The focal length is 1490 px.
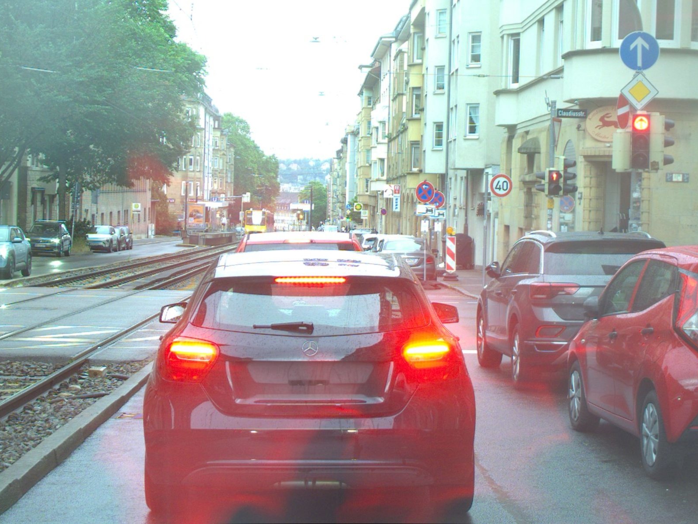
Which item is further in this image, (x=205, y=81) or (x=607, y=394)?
(x=205, y=81)

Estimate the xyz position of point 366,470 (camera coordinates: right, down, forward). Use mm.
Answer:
(88, 1039, 7500)

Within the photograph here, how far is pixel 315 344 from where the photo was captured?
756 cm

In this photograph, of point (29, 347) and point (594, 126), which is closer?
point (29, 347)

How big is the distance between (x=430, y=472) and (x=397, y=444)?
0.22 m

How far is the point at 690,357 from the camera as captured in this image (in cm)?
912

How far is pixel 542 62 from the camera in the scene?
152 ft

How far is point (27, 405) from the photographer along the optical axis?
43.3 feet

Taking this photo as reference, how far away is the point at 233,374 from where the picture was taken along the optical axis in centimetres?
758

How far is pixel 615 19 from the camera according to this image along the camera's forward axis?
34.2 meters

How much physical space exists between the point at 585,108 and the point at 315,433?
3127 centimetres

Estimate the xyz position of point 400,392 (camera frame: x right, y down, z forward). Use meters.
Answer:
(0.25, 0.64, 7.38)

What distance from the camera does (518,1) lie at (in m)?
48.6

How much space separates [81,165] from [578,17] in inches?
1735

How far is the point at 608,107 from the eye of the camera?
116 feet

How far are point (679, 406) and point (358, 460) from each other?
2436 millimetres

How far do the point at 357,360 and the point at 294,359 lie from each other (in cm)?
32

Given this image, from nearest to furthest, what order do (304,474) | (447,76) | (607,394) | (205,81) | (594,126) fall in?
(304,474)
(607,394)
(594,126)
(447,76)
(205,81)

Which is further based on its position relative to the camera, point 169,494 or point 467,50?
point 467,50

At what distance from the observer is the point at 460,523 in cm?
779

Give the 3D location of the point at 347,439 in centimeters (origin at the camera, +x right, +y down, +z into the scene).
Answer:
(-1, 89, 756)

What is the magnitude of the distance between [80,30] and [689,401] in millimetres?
50627

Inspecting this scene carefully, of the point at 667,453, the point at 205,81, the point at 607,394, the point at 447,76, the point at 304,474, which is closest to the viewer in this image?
the point at 304,474
